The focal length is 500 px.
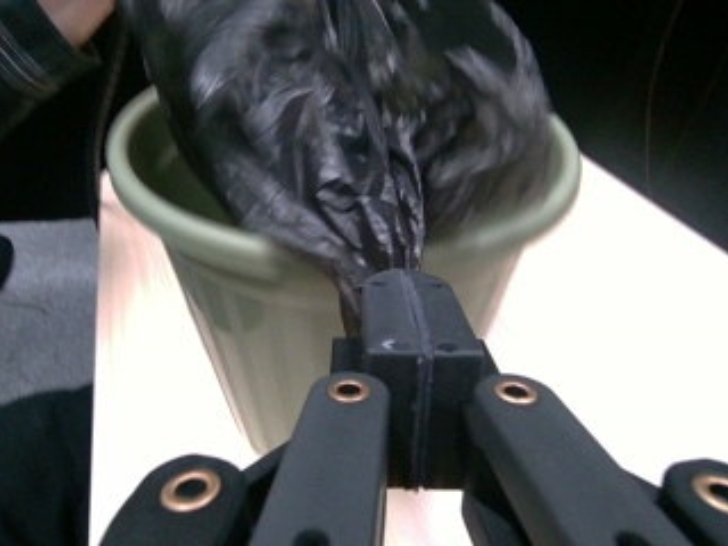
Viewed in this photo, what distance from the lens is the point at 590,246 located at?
20.04 inches

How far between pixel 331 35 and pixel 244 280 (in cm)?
8.8

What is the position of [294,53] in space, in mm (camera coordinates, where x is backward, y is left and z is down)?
(-159, 23, -71)

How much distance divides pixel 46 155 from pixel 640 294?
1290mm

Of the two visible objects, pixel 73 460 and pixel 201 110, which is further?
pixel 73 460

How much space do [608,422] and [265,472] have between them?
350mm

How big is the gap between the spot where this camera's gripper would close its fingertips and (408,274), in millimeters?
9

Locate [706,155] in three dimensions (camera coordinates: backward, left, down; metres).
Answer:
(-1.447, -0.992, -0.340)

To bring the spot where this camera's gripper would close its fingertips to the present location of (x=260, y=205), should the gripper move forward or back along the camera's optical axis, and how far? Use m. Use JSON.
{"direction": "forward", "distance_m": 0.040}

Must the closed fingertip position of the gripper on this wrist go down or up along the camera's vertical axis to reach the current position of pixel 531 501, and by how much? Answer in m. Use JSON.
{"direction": "down", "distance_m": 0.019}

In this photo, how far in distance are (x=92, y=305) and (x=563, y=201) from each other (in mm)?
1405

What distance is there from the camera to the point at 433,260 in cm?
17.4

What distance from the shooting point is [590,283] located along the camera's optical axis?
1.526 feet

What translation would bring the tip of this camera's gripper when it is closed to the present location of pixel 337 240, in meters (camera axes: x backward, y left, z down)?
(-0.030, 0.014, -0.016)

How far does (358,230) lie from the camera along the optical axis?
14.0cm

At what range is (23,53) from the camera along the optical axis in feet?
1.087

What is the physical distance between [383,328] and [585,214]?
535 mm

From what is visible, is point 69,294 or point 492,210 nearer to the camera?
point 492,210

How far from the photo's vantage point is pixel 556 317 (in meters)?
0.428

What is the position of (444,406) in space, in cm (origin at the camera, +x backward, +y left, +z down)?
(-7.9, -1.3, 2.1)

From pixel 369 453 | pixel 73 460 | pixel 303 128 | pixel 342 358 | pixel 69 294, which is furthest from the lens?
pixel 69 294

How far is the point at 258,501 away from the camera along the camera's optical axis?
62mm

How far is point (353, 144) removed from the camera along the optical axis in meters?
0.149

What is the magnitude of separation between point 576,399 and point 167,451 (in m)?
0.286

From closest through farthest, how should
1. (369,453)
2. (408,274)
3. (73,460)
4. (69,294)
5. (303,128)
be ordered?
(369,453)
(408,274)
(303,128)
(73,460)
(69,294)

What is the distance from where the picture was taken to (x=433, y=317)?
0.295 ft

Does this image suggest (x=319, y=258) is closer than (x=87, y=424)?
Yes
